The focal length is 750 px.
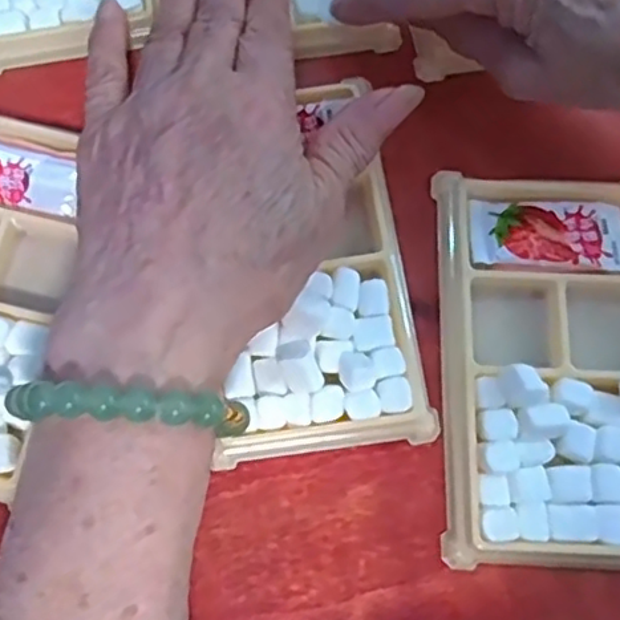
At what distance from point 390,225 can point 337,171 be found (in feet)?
0.119

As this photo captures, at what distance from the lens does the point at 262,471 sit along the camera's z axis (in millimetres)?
258

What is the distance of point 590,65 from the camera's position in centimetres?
23.0

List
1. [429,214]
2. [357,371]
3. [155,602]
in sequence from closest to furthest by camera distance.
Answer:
1. [155,602]
2. [357,371]
3. [429,214]

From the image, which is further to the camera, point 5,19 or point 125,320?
point 5,19

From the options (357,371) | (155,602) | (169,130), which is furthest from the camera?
(357,371)

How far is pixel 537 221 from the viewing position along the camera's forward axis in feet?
0.906

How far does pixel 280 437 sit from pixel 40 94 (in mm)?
161

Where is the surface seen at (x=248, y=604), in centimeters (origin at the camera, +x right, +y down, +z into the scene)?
(-2.0, 9.6, 24.8)

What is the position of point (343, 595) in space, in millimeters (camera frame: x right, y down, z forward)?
(10, 93, 251)

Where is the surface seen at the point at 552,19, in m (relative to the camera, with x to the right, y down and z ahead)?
(0.071, -0.085, 0.224)

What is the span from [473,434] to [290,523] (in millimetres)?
68

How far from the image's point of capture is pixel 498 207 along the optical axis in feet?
0.917

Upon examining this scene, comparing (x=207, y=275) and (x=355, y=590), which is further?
(x=355, y=590)

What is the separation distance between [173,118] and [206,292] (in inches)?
2.35

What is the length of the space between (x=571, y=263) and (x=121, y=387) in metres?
0.163

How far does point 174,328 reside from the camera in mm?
208

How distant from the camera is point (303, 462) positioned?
0.260 metres

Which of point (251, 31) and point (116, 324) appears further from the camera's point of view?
point (251, 31)

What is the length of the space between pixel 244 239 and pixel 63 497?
0.088 metres

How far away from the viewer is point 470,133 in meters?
0.295

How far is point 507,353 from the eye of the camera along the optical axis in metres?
0.273

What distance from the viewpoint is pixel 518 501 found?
252mm
